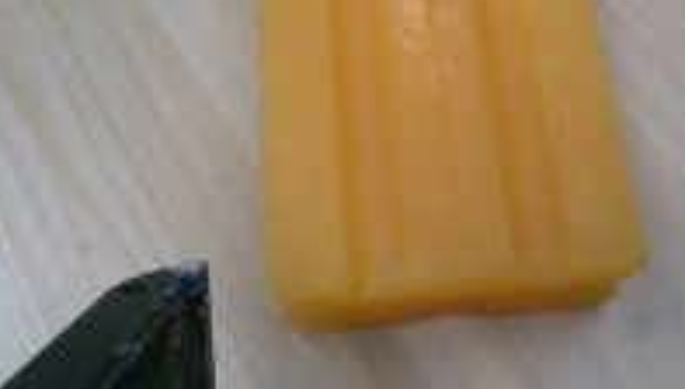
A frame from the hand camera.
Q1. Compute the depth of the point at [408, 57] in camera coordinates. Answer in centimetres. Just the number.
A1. 15.6

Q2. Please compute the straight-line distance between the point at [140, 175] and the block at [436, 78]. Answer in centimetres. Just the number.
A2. 7.4

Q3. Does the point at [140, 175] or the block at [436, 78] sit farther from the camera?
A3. point at [140, 175]

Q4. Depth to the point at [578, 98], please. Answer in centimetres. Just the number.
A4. 15.0

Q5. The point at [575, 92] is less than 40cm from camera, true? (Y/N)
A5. Y

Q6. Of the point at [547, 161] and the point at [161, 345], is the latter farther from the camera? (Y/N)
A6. N

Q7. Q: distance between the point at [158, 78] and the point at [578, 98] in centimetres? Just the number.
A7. 10.1

